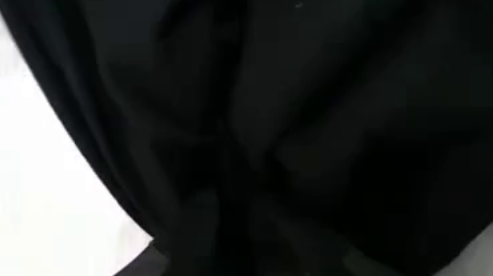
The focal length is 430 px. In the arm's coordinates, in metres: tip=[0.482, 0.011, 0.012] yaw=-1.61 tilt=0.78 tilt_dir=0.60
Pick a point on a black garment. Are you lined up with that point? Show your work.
Black garment: at (323, 60)
Going straight down, the gripper lands at: (235, 208)
Error right in the image: about 0.024 m
Error up in the image: about 0.038 m
Image right, in the arm's axes = (cos(yaw), sin(yaw)) = (cos(-1.61), sin(-1.61)) = (-0.039, -0.999)
Image up, in the arm's axes = (-sin(yaw), cos(yaw)) = (0.999, -0.039)
Move = error right * image right + error up * image up = 0.024 * (-0.039, -0.999) + 0.038 * (0.999, -0.039) = (0.037, -0.025) m
New position = tip + move = (0.482, 0.011) + (0.037, -0.025) = (0.519, -0.014) m
Length of the move = sqrt(0.037^2 + (-0.025)^2) = 0.045 m
Lined up (within 0.02 m)? 0.045 >= 0.02, so no
